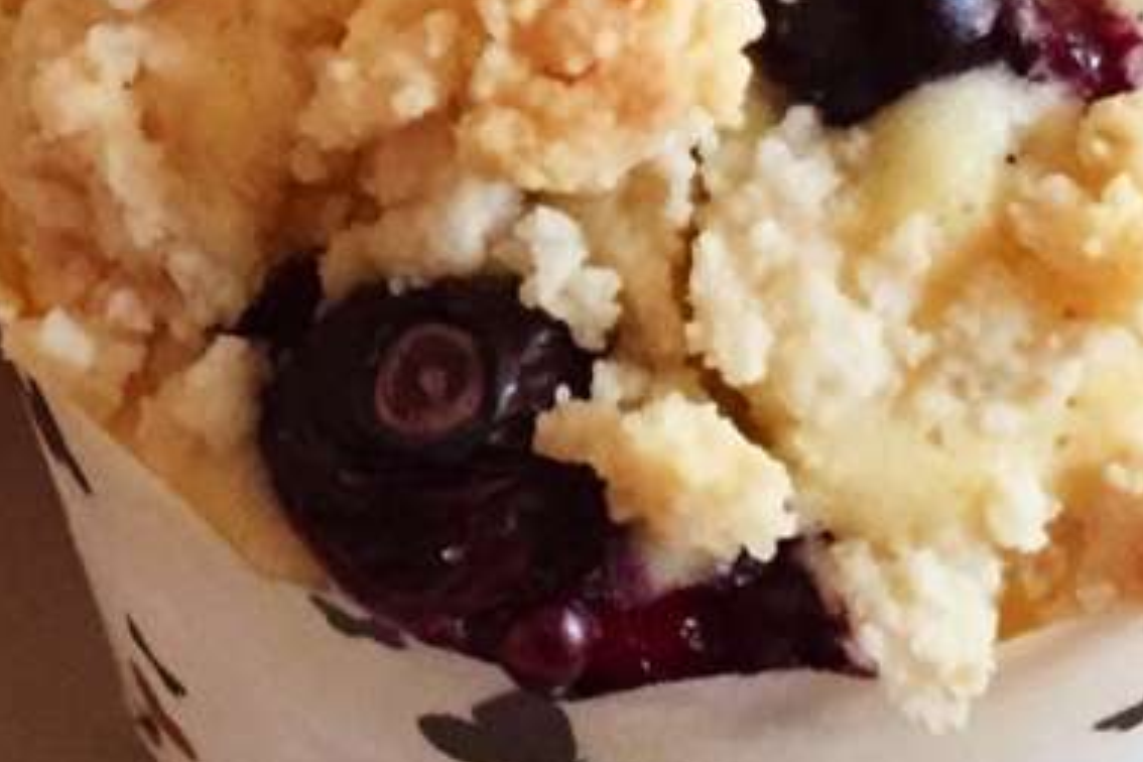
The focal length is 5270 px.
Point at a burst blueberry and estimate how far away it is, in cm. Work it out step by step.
Position in the image: (491, 497)
Edges: (249, 322), (857, 666)
Span in the image = √((857 − 249)² + (666 − 322)²) = 699 px
Actual span ≈ 2.8 cm
Distance = focal length × actual span ÷ span in the image = 5270 × 2.8 ÷ 699 = 21.1 cm
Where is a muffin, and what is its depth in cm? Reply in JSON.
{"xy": [739, 158], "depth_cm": 21.6}
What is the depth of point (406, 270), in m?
0.215
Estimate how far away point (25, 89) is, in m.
0.223
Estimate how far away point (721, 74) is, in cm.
21.2
